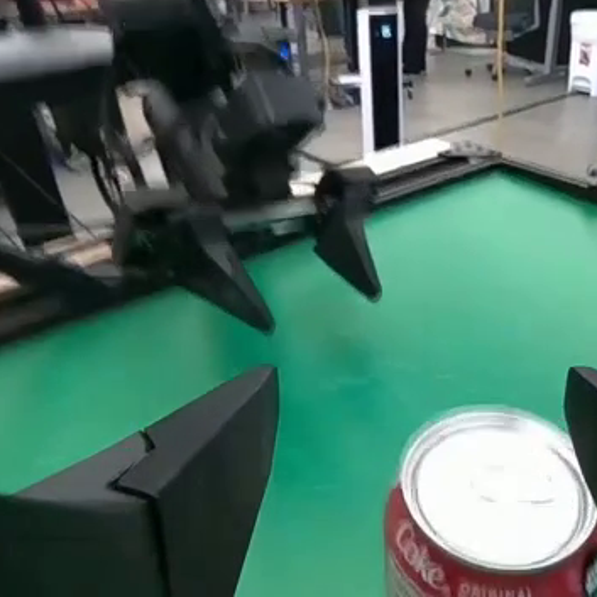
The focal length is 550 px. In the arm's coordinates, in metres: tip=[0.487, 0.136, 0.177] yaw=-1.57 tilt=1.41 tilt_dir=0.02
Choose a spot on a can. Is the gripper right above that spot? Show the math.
Can: pixel (494, 528)
Spot straight below the gripper: (440, 570)
Offset right in the picture ≈ 0.015 m
Offset up in the picture ≈ 0.009 m
Picture right, in the arm's axes = (cos(yaw), sin(yaw)) = (cos(-1.57), sin(-1.57)) = (0.001, -1.000)
Picture up, in the arm's axes = (-sin(yaw), cos(yaw)) = (1.000, 0.001)
Move = offset right * picture right + offset up * picture up = 0.015 * (0.001, -1.000) + 0.009 * (1.000, 0.001) = (0.009, -0.015) m
New position = tip + move = (0.487, 0.136) + (0.009, -0.015) = (0.496, 0.121) m
Distance to move = sqrt(0.009^2 + (-0.015)^2) = 0.017 m
Lined up (within 0.02 m)? 0.017 < 0.02, so yes
